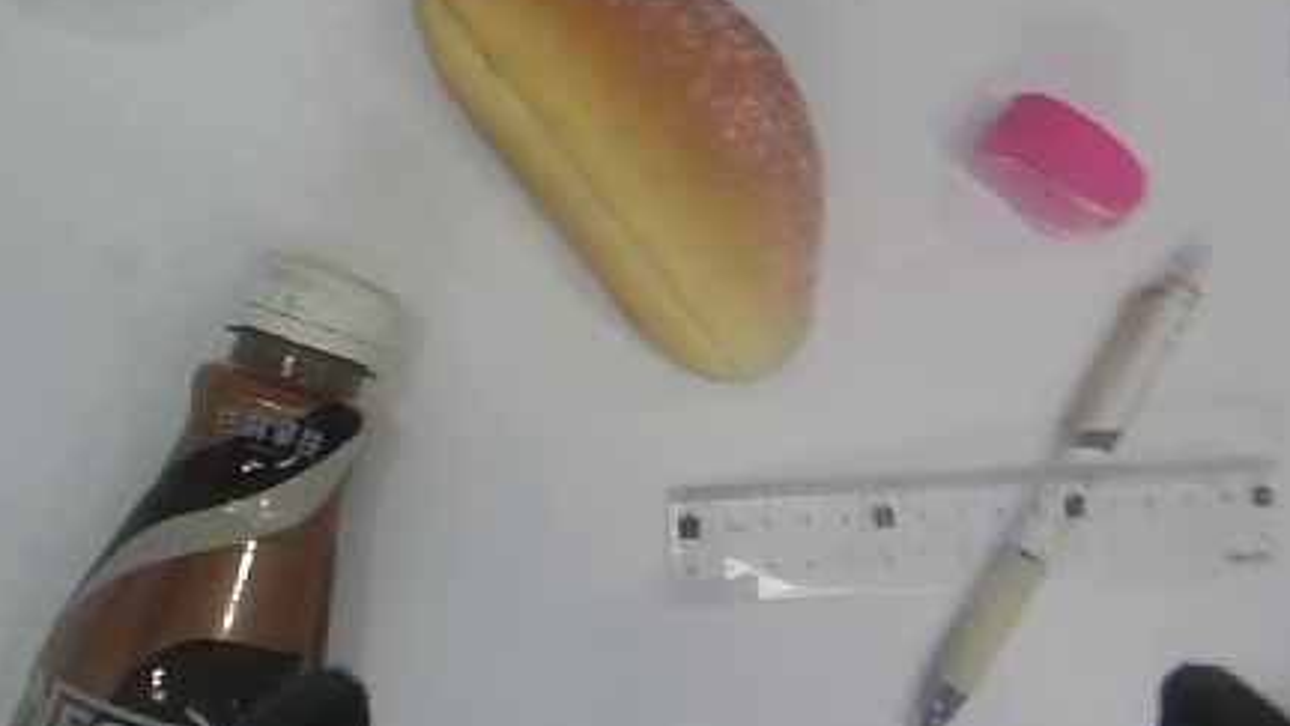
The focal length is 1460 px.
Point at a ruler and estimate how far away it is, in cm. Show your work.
Location: (1103, 518)
Endpoints: (667, 547), (1278, 508)
Apparent size = sqrt((1278 - 667)^2 + (547 - 508)^2) = 612 px
Actual size ≈ 16.8 cm
Depth = focal length * actual size / apparent size = 1460 * 16.8 / 612 = 40.1 cm
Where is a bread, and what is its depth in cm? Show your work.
Location: (625, 91)
Endpoints: (545, 206), (760, 35)
Apparent size = sqrt((760 - 545)^2 + (206 - 35)^2) = 275 px
Actual size ≈ 5.8 cm
Depth = focal length * actual size / apparent size = 1460 * 5.8 / 275 = 30.8 cm
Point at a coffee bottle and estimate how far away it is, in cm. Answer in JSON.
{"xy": [201, 613], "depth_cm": 29.3}
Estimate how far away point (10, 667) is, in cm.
33.4
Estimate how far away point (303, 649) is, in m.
0.306
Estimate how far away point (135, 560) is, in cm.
29.8
